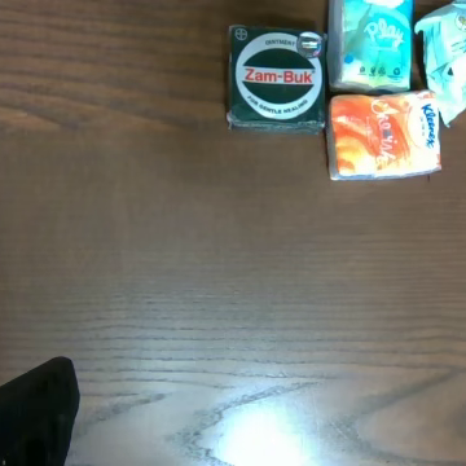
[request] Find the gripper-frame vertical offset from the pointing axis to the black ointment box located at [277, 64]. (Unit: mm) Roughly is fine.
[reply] 52 mm up
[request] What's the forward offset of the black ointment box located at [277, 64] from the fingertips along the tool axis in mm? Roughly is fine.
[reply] about 219 mm
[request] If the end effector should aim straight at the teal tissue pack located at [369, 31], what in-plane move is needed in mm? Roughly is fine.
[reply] 58 mm right, 71 mm up
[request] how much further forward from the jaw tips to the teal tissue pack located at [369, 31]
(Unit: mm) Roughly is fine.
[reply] about 227 mm
